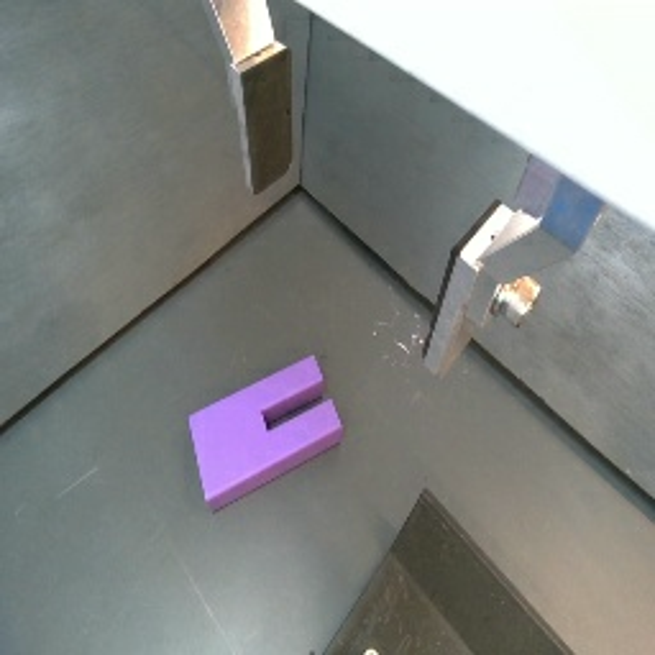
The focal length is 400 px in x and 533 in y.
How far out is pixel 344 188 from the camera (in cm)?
40.1

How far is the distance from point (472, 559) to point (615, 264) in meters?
0.192

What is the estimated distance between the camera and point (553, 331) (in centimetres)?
30.6

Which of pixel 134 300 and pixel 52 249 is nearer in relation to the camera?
pixel 52 249

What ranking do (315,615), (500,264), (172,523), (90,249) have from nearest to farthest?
(500,264) < (315,615) < (172,523) < (90,249)

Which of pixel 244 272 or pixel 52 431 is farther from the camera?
pixel 244 272

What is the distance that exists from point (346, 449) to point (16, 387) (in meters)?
0.255

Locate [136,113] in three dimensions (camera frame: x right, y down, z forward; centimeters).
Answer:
(-15.5, -13.8, 33.8)

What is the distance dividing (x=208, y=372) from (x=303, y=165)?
0.656ft

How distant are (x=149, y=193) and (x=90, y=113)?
0.062m

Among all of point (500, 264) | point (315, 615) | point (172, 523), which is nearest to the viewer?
point (500, 264)

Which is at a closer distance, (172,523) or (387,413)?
(172,523)

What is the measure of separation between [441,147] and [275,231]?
16.8cm

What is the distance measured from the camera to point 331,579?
26.0 centimetres

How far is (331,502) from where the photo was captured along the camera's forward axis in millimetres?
282

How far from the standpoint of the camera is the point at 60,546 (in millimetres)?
268

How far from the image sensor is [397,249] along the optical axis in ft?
1.218

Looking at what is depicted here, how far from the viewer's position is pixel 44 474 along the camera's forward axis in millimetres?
290

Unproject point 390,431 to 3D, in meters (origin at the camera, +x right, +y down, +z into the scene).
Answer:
(0.054, 0.058, 0.308)

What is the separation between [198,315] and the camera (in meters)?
0.357

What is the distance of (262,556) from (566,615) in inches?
7.71

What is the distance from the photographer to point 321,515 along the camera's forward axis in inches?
10.95

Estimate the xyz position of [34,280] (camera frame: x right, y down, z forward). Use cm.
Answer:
(-22.0, -2.9, 30.6)
